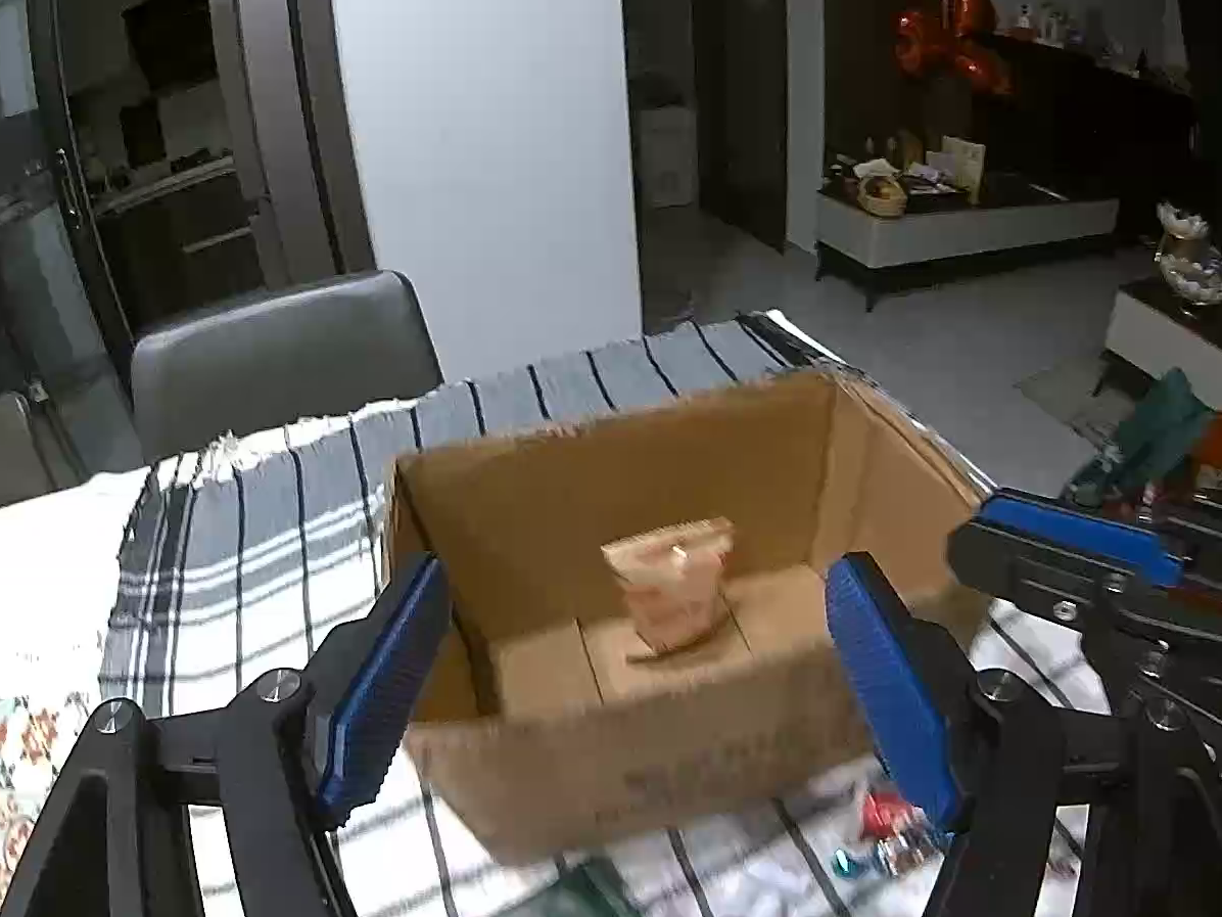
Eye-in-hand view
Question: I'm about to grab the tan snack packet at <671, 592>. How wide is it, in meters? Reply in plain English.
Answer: The tan snack packet at <671, 592> has a width of 0.056 m.

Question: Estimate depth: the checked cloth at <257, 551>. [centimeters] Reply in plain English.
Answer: The estimated depth of the checked cloth at <257, 551> from the camera is 42.7 cm.

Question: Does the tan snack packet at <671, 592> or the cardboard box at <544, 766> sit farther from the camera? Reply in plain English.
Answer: Between the tan snack packet at <671, 592> and the cardboard box at <544, 766>, the more distant from the lens is the tan snack packet.

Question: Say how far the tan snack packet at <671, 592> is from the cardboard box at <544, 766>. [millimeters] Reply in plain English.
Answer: Measured point to point, the tan snack packet at <671, 592> and the cardboard box at <544, 766> are 143 mm apart.

